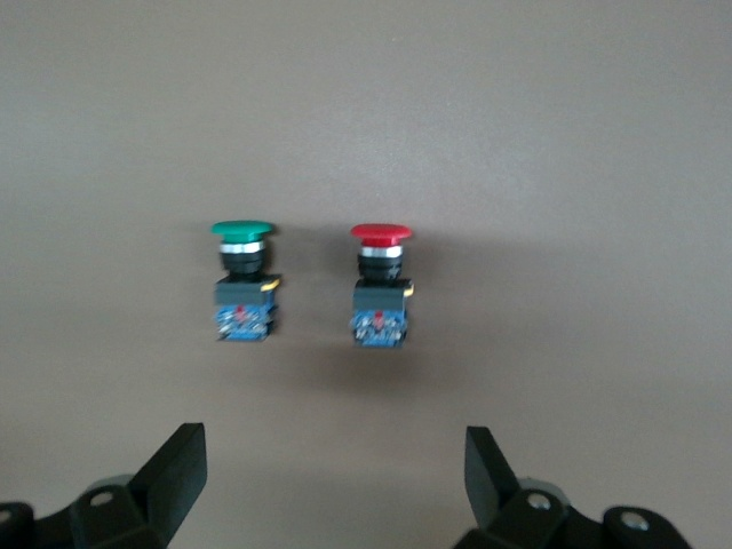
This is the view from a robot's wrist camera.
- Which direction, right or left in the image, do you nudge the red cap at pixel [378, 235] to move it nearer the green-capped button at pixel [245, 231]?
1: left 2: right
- 1
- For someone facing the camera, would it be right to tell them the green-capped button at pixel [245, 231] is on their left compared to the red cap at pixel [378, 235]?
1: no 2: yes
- 1
